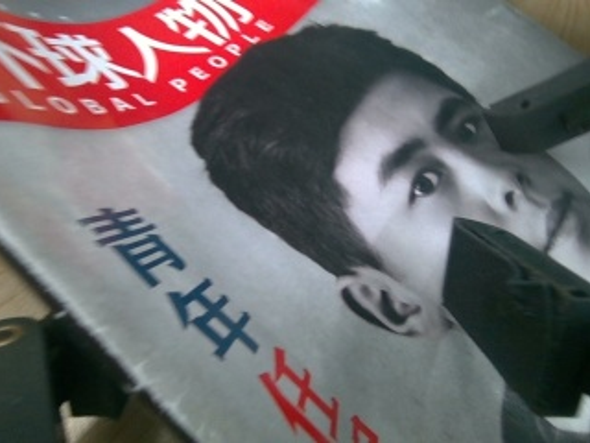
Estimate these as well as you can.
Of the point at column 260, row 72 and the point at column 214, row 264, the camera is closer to the point at column 214, row 264.
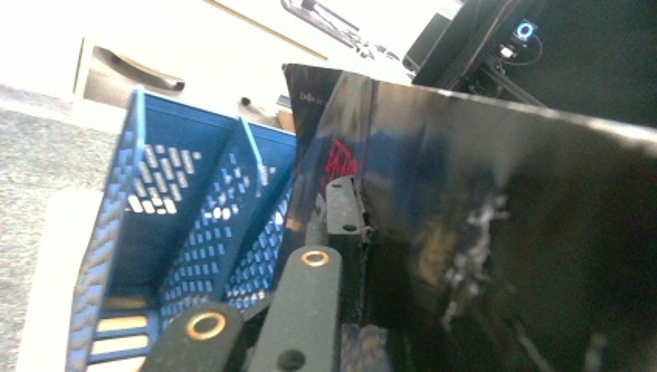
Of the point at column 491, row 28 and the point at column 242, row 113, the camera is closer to the point at column 491, row 28.
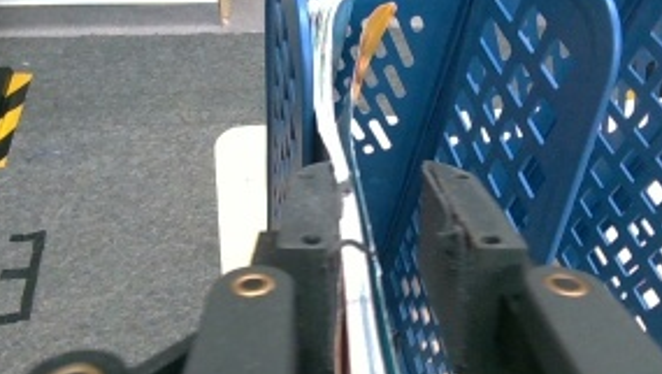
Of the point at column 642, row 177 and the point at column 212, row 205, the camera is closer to the point at column 642, row 177.
